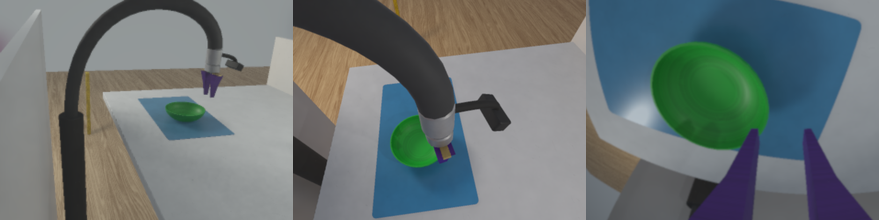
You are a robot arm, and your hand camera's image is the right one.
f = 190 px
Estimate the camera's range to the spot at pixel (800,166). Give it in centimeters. About 32.4 cm.
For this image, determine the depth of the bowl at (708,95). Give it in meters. About 0.260 m.
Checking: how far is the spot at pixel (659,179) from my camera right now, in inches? About 26.3 in.
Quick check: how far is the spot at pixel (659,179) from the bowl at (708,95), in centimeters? About 56.7 cm.
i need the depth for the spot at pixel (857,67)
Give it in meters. About 0.189 m.
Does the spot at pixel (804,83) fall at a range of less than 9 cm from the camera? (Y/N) N.
